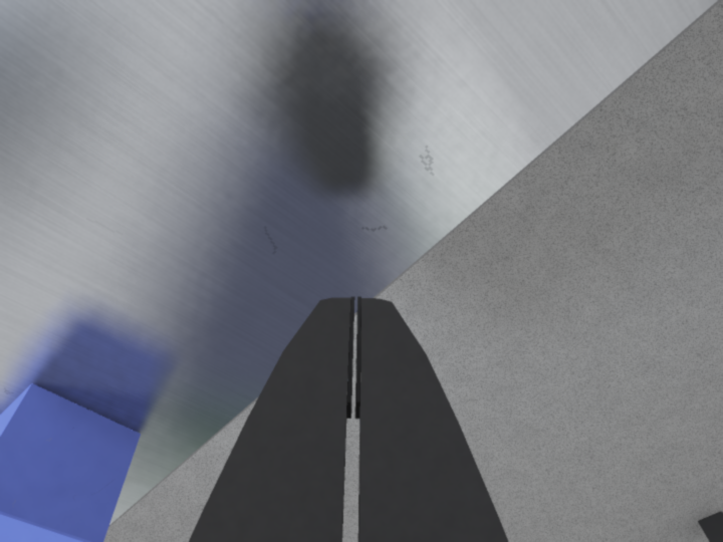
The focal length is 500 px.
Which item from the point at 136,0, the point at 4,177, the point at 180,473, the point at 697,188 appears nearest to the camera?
the point at 136,0

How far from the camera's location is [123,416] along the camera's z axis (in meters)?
0.188

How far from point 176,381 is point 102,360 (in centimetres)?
2.5

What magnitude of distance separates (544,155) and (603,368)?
0.651 metres

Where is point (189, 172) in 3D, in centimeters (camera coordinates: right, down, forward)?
(-4.5, -2.6, 13.1)

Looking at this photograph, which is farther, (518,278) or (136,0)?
(518,278)

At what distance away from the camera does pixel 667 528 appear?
183.5 centimetres

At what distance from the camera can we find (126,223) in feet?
0.455

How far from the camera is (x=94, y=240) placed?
0.464 feet

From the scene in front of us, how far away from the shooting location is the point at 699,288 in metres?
1.135

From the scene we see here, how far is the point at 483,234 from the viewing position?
101.5 cm

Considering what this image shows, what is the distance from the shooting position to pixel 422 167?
0.133m

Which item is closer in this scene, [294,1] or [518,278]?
[294,1]

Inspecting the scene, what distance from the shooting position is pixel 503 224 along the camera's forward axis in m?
1.003

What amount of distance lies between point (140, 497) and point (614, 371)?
1.314 metres

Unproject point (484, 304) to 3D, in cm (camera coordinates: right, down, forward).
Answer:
(27.5, 7.5, 113.0)
